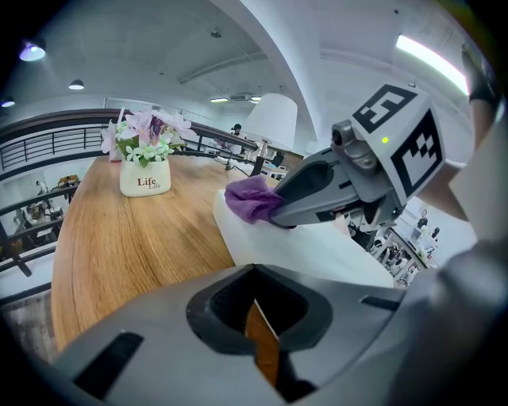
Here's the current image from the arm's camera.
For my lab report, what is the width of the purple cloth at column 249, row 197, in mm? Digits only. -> 65
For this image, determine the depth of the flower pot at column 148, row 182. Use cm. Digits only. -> 21.2
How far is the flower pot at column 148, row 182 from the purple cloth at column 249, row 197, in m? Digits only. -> 0.239
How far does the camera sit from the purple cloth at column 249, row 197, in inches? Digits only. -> 5.7
